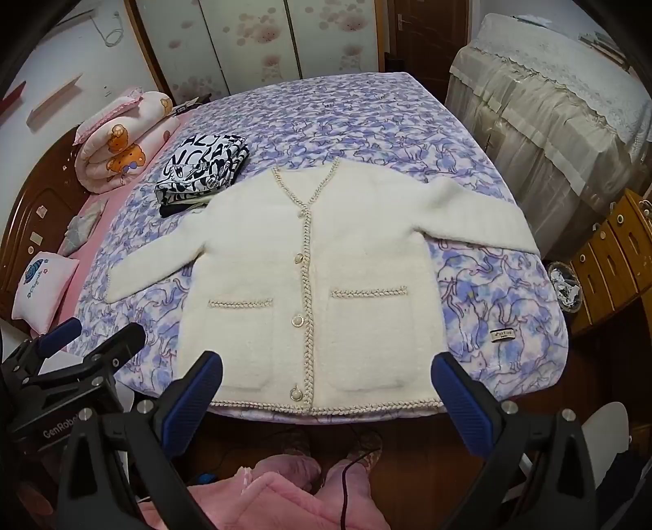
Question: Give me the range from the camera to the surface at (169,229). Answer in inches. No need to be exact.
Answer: about 26in

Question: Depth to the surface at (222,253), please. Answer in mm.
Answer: about 567mm

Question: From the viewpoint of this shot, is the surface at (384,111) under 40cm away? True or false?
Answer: false

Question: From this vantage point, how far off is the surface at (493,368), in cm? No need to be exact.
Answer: about 38cm

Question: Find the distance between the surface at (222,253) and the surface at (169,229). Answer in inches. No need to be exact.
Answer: about 11in

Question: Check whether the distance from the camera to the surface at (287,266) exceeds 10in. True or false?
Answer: true

